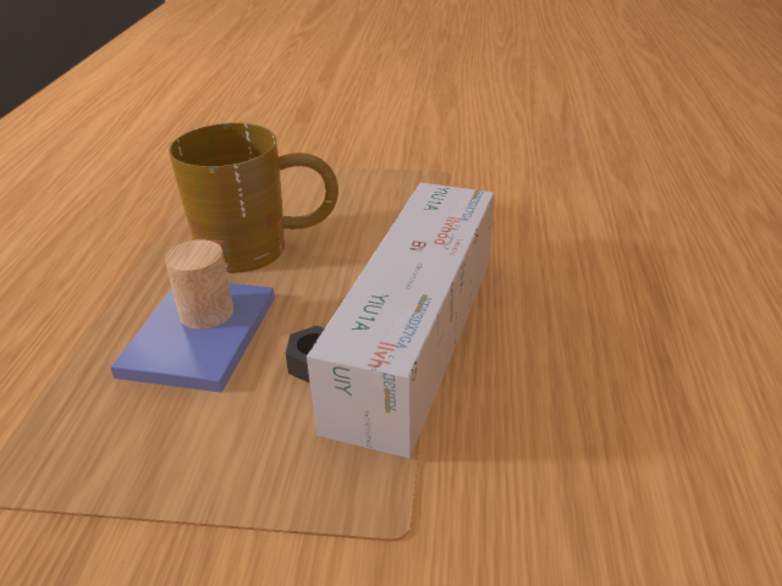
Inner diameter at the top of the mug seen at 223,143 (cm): 7.4
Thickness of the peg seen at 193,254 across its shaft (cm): 3.6
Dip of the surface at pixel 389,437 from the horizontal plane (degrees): 90
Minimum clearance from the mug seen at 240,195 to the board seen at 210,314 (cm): 2.4
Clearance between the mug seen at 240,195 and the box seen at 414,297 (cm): 6.2
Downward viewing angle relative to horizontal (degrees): 36
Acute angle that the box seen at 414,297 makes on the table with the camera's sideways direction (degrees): 71
